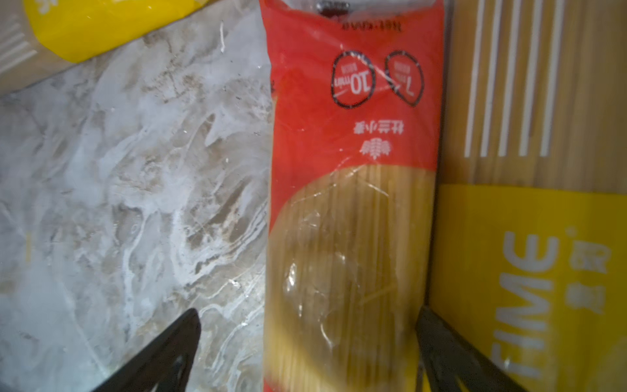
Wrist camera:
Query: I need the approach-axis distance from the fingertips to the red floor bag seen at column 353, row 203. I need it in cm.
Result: 1.8 cm
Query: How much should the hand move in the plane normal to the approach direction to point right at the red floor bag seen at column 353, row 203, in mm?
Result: 20 mm right and 43 mm up
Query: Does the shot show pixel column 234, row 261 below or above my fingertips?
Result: above
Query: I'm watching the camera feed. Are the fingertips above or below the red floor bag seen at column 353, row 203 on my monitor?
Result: below
